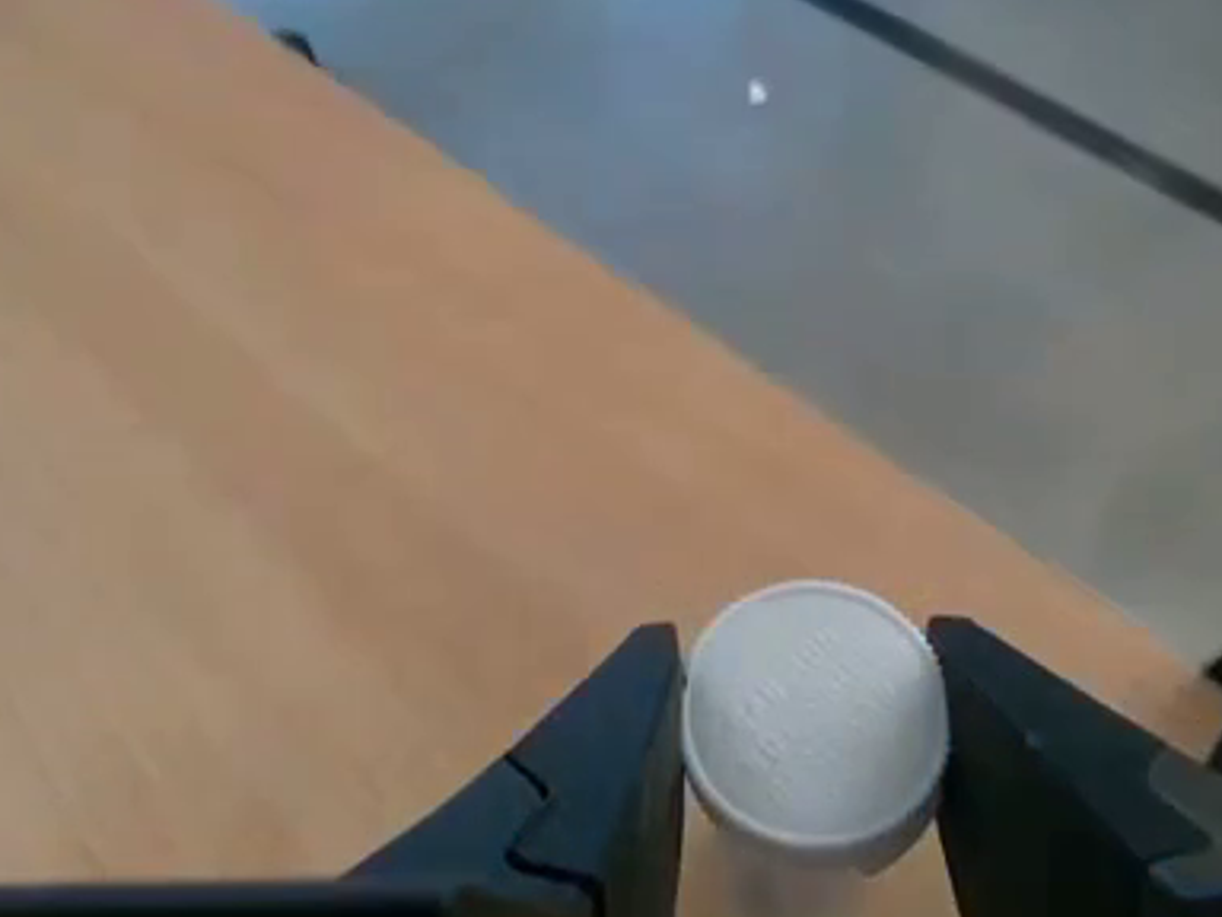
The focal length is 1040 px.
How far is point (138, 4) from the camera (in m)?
0.244
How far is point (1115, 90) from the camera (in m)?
1.684
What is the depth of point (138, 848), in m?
0.153
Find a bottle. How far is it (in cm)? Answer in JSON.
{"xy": [809, 721], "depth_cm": 9.8}
